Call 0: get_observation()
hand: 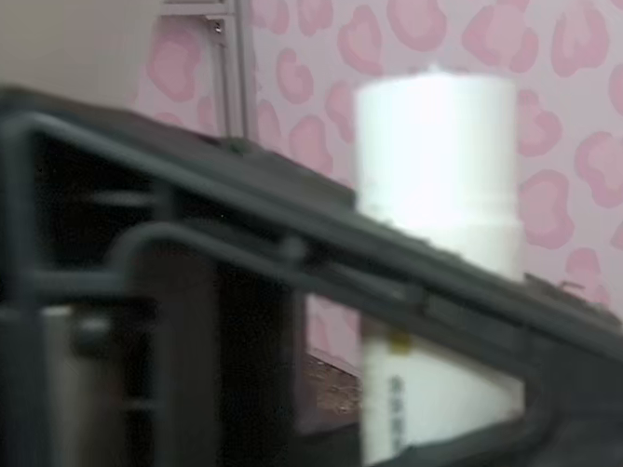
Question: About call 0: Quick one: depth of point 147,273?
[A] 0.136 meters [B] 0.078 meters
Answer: [B] 0.078 meters

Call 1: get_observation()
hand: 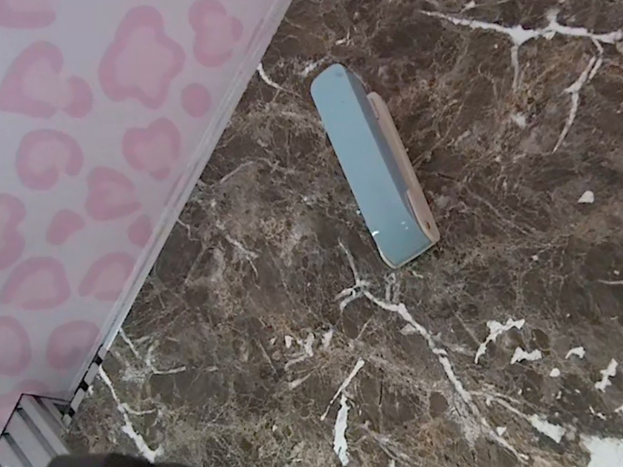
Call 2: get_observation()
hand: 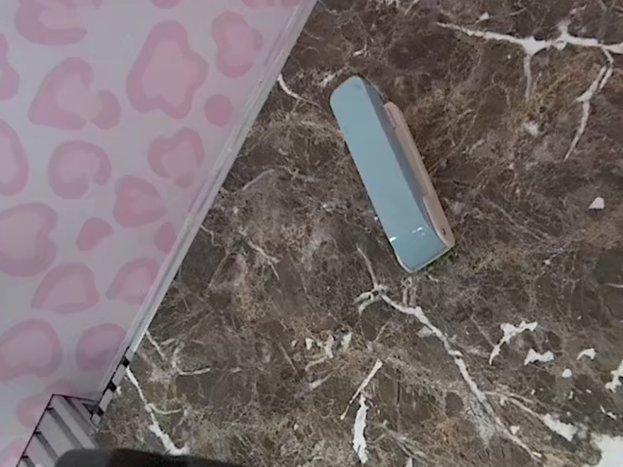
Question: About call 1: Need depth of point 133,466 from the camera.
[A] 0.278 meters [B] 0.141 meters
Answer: [B] 0.141 meters

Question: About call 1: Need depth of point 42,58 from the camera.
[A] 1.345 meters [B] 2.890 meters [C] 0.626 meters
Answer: [C] 0.626 meters

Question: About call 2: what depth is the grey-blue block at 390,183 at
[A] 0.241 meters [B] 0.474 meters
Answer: [B] 0.474 meters

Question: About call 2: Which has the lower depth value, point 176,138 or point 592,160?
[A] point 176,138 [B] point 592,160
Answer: [B] point 592,160

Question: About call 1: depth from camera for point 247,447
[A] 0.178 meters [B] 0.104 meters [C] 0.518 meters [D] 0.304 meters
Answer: [C] 0.518 meters

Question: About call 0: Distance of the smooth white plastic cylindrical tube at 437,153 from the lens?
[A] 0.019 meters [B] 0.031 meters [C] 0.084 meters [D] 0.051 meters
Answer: [C] 0.084 meters

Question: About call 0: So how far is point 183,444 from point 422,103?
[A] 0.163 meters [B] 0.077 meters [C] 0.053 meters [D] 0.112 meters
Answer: [C] 0.053 meters

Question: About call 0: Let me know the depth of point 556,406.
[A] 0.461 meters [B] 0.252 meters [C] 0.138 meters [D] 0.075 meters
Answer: [D] 0.075 meters

